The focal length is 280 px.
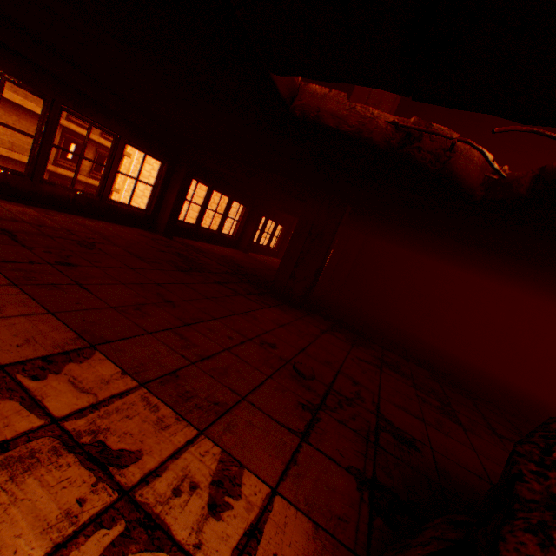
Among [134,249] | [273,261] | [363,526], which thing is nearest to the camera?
[363,526]

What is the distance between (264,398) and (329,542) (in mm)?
1105

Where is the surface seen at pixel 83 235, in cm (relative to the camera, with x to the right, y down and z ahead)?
(-340, -74, 488)

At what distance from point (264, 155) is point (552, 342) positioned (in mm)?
10470

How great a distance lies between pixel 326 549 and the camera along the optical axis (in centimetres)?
139

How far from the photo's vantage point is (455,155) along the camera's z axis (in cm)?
270

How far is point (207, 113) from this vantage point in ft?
14.4

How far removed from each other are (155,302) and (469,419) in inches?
183

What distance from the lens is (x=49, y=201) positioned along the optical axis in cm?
571

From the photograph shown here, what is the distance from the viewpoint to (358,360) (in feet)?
14.8

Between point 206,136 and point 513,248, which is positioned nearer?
point 513,248

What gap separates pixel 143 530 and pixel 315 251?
571cm

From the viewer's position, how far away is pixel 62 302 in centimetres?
256

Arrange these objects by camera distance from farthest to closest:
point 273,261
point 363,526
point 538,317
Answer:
point 273,261 → point 538,317 → point 363,526

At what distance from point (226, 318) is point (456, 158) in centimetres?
323

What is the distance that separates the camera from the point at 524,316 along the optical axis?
901 centimetres

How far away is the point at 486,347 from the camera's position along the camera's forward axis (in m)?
9.37

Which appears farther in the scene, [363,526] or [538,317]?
[538,317]

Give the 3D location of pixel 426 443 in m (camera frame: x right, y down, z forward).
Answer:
(1.52, 1.68, 2.83)

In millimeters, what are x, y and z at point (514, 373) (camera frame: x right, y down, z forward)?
(7731, 3106, 9078)

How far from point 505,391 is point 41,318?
9281 millimetres

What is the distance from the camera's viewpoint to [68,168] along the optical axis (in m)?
20.1

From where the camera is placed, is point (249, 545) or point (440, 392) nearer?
point (249, 545)
